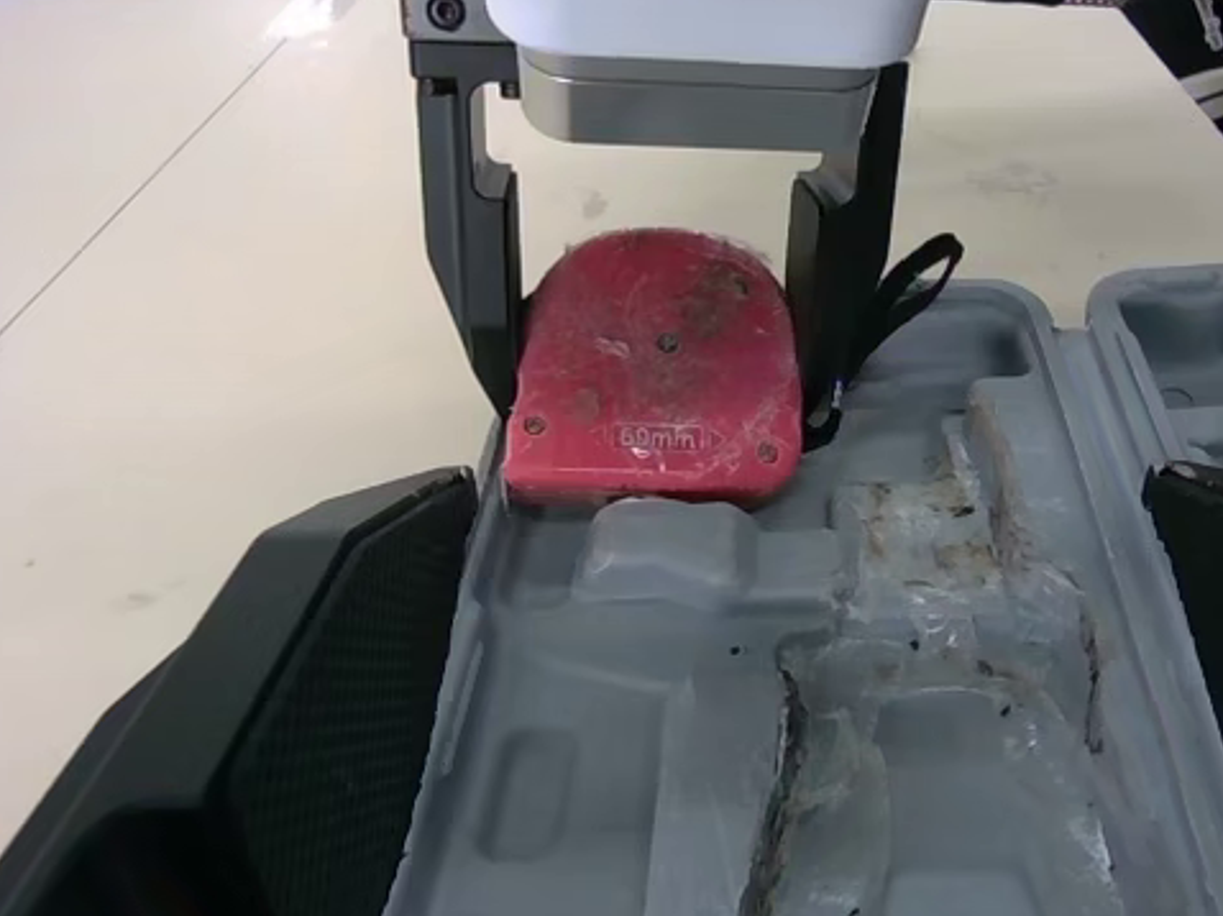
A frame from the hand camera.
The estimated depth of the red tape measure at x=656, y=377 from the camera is 199 mm.
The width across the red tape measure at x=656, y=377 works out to 55 mm.
